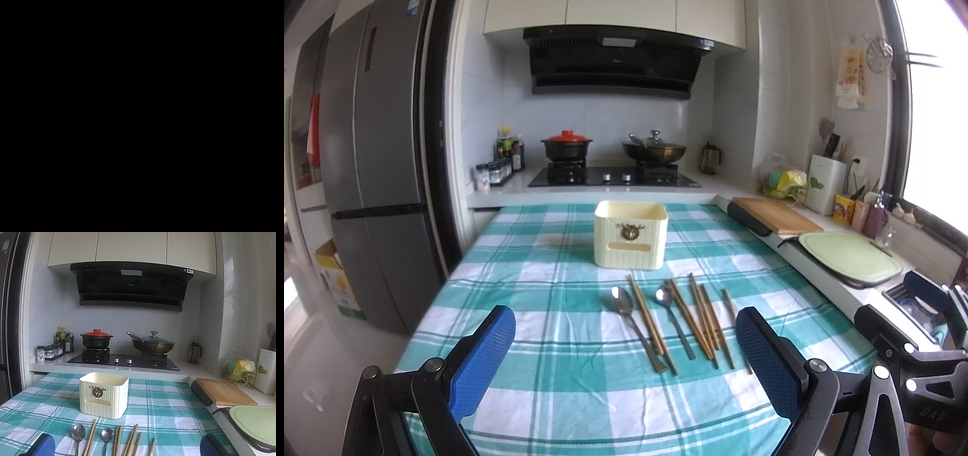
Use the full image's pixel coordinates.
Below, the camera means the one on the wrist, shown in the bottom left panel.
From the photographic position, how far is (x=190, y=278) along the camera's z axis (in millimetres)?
1233

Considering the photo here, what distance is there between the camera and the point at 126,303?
1482 millimetres

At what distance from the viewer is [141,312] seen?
5.156ft

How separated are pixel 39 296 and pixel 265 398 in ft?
5.086

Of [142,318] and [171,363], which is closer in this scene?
[171,363]

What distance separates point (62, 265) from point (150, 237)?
677 mm

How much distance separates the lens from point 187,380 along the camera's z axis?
39.73 inches

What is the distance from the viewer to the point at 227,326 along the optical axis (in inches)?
42.71

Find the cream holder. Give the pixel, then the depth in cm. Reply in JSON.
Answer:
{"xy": [103, 396], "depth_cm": 55.9}

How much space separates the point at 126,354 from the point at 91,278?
73.1 centimetres

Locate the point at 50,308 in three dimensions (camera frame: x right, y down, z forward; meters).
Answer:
(-0.697, -0.317, 1.293)

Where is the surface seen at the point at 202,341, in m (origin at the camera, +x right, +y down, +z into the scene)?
(0.542, -0.036, 1.422)

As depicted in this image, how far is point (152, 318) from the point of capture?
1575mm

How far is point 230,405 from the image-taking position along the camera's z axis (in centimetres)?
58.5

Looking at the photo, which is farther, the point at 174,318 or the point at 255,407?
the point at 174,318

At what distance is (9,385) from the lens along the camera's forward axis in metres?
0.960

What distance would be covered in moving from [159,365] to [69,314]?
0.962 m

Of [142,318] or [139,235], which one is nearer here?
[139,235]
